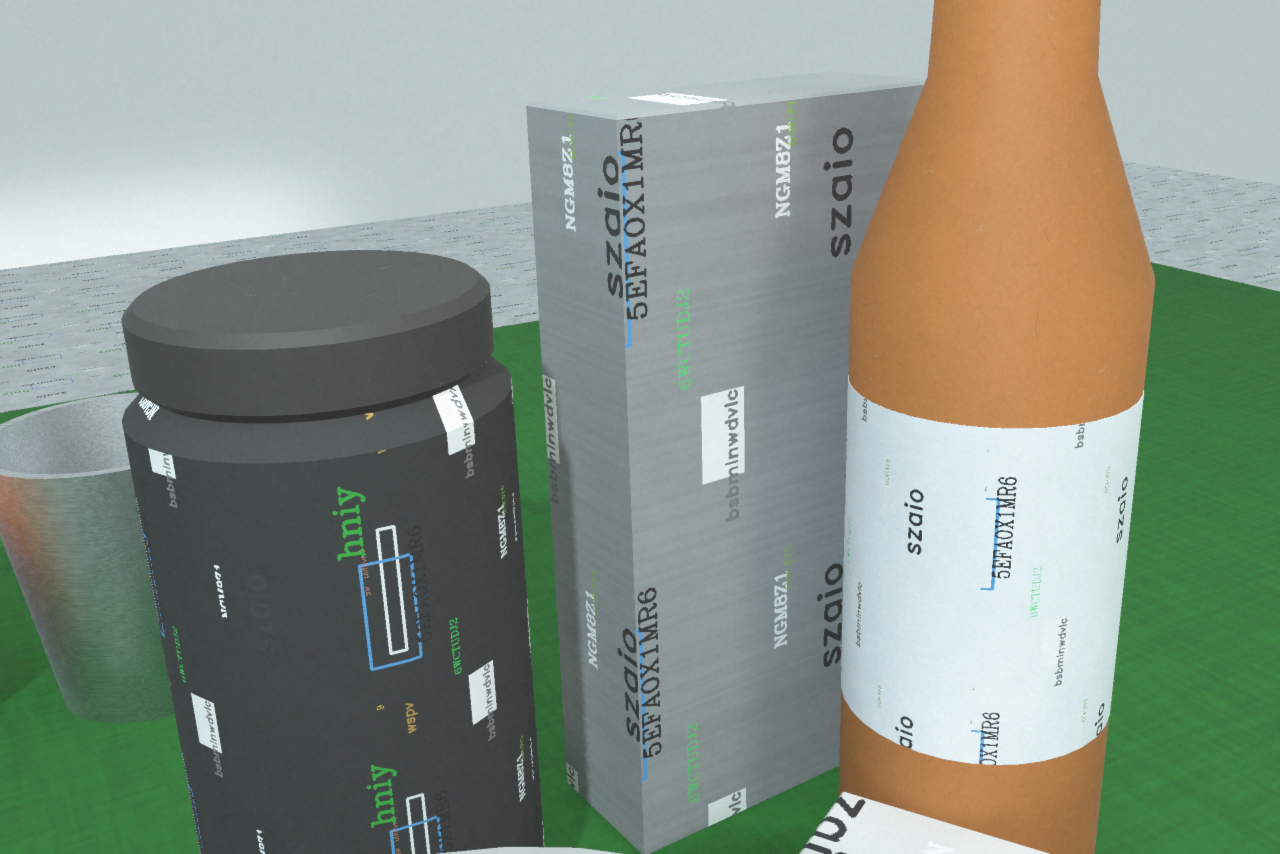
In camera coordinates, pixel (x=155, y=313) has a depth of 21.8 centimetres.
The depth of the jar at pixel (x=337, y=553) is 21.3 centimetres.
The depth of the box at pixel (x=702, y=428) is 28.3 centimetres.
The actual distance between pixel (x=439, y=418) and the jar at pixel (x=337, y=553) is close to 2.8 centimetres.
